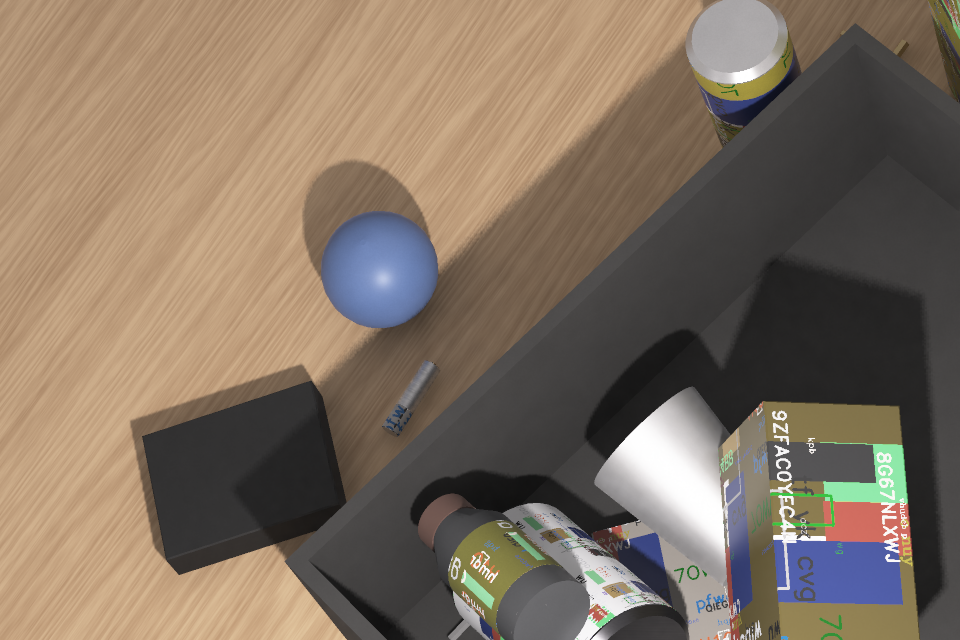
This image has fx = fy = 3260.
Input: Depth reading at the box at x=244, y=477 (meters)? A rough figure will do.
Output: About 1.7 metres
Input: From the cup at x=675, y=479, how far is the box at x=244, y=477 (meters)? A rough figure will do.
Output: About 0.3 metres
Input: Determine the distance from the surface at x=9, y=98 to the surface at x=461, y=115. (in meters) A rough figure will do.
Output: About 0.3 metres
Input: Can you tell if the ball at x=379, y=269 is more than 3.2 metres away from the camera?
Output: No
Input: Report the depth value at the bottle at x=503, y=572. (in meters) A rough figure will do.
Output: About 1.6 metres
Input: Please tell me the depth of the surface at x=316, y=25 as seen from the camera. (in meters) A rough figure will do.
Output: About 1.9 metres
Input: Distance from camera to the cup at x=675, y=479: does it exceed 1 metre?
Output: Yes
